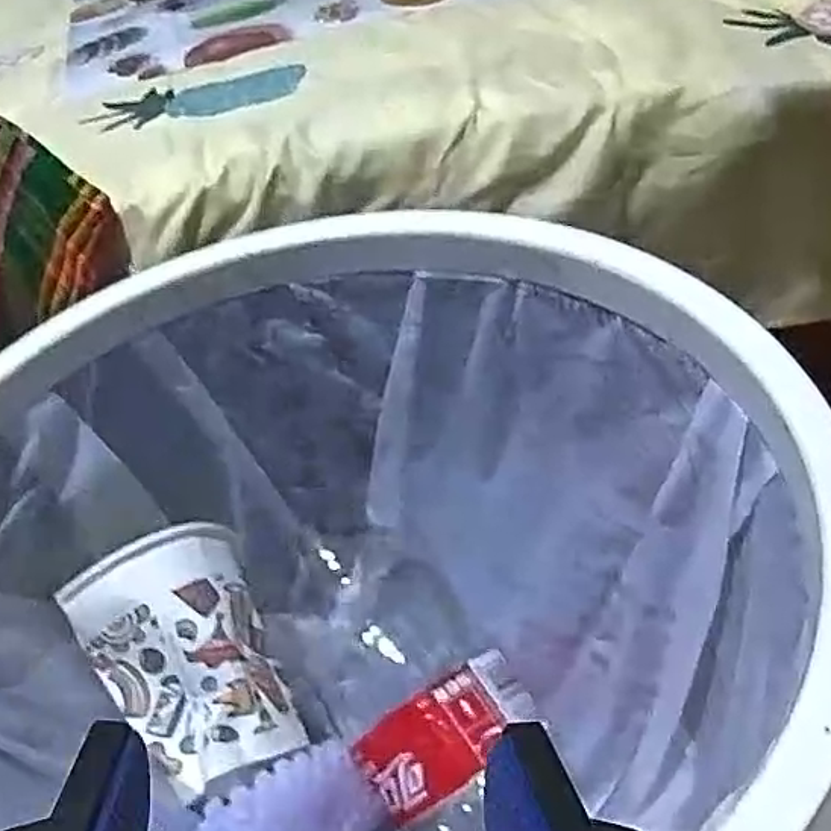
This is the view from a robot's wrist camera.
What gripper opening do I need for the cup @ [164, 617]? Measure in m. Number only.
0.053
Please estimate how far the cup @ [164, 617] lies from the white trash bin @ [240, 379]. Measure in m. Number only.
0.081
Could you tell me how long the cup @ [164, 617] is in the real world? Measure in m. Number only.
0.078
